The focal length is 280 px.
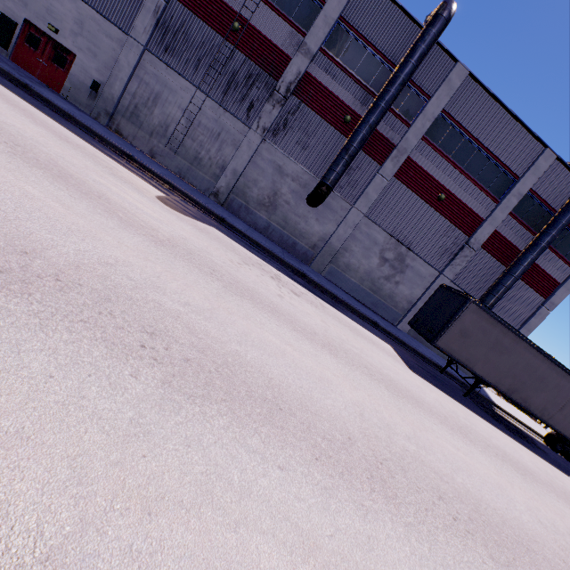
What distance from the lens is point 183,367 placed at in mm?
3400

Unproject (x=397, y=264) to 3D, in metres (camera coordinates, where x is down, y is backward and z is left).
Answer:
(-1.47, -20.02, -7.91)

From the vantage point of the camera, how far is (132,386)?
2715mm

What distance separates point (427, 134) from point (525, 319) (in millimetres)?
15595

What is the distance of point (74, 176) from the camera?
680cm

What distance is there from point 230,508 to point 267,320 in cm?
433

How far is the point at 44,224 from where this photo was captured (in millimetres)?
4207

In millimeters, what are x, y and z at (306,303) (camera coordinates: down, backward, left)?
(676, -10555, -808)

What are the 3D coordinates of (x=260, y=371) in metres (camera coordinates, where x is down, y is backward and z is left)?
(1.34, -4.38, 0.38)

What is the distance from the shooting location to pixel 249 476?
8.73 feet

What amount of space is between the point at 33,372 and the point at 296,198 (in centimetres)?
1775

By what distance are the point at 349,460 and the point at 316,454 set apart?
0.64 metres

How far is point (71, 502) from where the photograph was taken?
173 centimetres

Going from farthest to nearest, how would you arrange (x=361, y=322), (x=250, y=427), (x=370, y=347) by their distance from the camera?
(x=361, y=322)
(x=370, y=347)
(x=250, y=427)

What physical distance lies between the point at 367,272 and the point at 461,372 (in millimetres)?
10789

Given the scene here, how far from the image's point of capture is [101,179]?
7977 millimetres

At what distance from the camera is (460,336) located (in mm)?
13328

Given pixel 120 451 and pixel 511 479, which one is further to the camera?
pixel 511 479

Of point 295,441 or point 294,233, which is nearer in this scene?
point 295,441

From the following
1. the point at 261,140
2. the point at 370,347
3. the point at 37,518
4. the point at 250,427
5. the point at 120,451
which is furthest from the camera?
the point at 261,140

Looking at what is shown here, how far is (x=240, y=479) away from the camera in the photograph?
2.58m

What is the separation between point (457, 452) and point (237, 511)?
6560mm

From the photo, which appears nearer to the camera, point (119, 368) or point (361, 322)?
point (119, 368)
